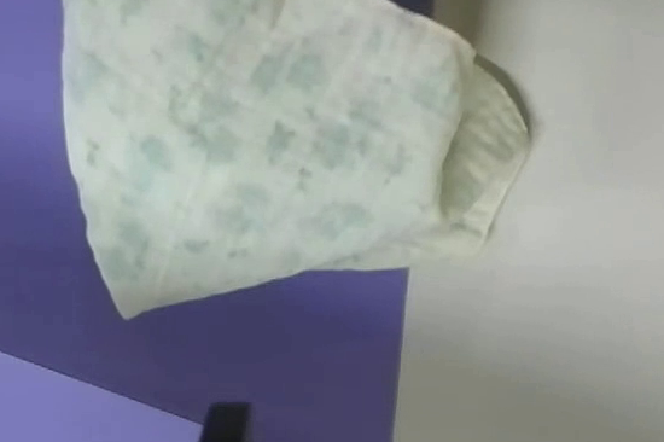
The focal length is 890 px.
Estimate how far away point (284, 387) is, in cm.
41.7
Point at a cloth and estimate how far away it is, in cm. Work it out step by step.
Position in the image: (300, 137)
Edges: (65, 113), (462, 40)
Size in the image = √((462 − 65)² + (113 − 40)²) = 404 px
Physical size ≈ 14.6 cm
Distance from the camera = focal length × physical size ÷ size in the image = 890 × 14.6 ÷ 404 = 32.2 cm
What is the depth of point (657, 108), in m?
0.351
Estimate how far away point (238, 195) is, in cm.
32.3
